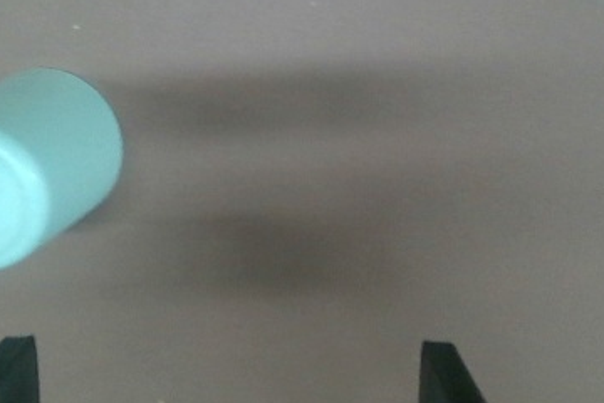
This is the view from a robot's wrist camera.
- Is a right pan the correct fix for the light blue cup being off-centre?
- No.
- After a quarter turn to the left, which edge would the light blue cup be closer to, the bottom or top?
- Bottom.
